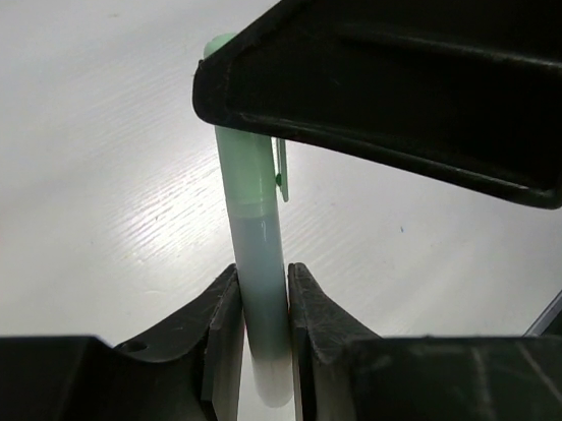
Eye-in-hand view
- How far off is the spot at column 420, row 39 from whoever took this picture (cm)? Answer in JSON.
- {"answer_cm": 7.9}
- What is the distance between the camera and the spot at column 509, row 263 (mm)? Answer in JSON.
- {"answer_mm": 364}
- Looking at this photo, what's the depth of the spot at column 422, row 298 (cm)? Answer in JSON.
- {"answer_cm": 33.4}
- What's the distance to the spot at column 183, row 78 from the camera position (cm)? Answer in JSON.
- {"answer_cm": 35.8}
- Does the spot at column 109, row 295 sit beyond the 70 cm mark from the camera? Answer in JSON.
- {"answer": false}
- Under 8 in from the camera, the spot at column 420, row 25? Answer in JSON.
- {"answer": true}
